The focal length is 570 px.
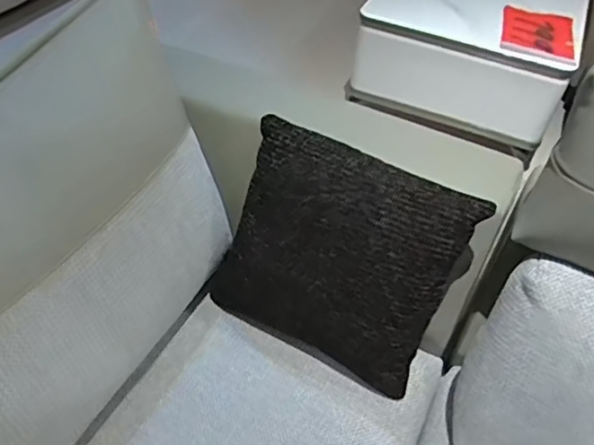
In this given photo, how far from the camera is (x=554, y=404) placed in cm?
84.9

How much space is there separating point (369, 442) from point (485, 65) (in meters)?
2.12

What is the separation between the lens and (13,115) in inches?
29.81

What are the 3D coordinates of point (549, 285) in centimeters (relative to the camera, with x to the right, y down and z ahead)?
(38.7, 9.7, 86.7)

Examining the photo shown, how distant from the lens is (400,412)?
105.8cm

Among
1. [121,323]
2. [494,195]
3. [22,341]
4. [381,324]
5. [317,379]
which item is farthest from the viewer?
[494,195]

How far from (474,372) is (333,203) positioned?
0.38m

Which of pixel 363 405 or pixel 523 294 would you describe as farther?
pixel 363 405

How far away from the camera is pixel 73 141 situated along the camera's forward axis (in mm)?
810

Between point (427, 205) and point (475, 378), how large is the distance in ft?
1.00

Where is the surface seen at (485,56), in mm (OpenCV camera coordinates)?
(894, -785, 2677)

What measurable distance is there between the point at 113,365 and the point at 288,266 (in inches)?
12.65

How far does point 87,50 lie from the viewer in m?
0.83

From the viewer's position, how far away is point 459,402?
1.00 m

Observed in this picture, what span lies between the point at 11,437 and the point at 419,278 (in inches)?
25.31

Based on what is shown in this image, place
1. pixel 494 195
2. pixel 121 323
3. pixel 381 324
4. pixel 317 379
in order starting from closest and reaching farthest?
pixel 121 323 < pixel 381 324 < pixel 317 379 < pixel 494 195

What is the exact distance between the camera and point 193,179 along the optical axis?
3.402 feet

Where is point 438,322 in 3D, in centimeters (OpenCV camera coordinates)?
(29.4, 20.8, 117.1)

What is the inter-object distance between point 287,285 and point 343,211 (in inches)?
6.62

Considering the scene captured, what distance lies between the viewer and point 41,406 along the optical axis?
774mm

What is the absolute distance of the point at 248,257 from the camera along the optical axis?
1.02 m

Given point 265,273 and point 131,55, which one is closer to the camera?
point 131,55
